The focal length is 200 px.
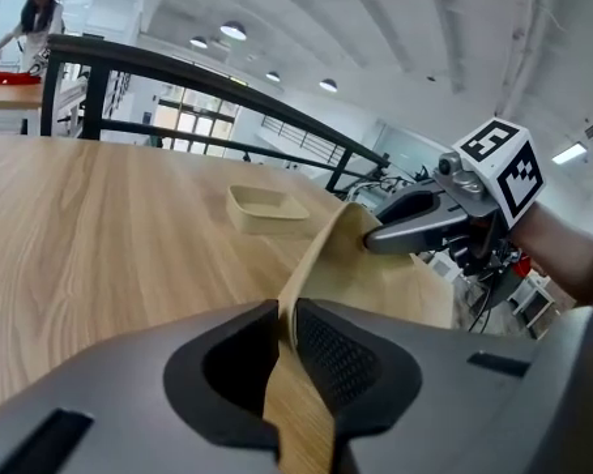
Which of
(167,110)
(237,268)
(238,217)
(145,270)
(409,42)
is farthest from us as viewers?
(167,110)

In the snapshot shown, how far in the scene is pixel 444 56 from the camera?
247.0 cm

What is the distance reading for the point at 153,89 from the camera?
4.509 m

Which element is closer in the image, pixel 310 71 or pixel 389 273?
pixel 389 273

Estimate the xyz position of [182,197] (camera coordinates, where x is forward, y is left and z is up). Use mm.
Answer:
(350, 226, 72)

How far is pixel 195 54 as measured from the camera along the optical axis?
13.897 feet

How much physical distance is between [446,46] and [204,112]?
763.1cm

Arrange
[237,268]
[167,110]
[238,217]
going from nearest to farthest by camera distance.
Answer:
1. [237,268]
2. [238,217]
3. [167,110]

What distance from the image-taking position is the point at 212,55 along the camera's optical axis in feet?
14.680

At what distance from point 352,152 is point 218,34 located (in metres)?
6.527

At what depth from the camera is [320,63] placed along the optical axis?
496.5 cm

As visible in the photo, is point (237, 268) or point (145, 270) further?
point (237, 268)

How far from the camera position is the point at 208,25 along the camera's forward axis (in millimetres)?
3394

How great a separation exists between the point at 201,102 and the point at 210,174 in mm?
7991

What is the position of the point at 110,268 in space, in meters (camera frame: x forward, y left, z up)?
(0.181, 0.215, -0.046)

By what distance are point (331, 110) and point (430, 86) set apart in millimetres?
3142

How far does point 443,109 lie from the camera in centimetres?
372.8

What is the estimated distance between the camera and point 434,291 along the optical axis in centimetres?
48.3

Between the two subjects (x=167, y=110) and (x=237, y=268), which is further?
(x=167, y=110)

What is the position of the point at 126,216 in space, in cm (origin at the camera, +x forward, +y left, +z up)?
(24.7, 26.3, 2.3)

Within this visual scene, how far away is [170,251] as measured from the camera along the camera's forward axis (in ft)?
0.812

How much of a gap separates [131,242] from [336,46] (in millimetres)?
6363

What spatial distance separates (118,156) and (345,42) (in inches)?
234.09
